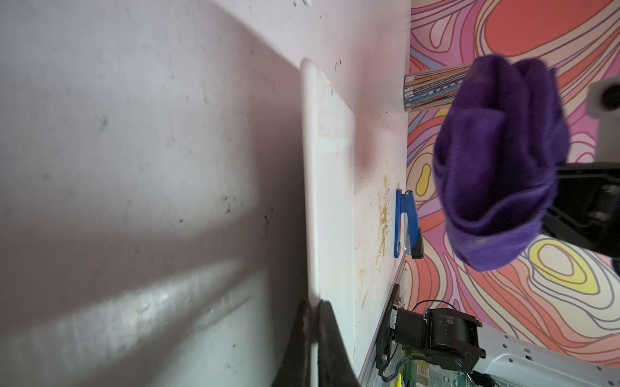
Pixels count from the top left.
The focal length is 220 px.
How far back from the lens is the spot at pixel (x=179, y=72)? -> Roughly 69mm.
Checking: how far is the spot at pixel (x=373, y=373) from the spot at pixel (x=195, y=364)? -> Roughly 390mm.
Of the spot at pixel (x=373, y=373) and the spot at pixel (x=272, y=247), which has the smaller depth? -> The spot at pixel (x=272, y=247).
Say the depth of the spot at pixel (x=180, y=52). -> Roughly 68mm.
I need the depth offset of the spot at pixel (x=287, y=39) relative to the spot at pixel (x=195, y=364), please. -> Roughly 30mm.
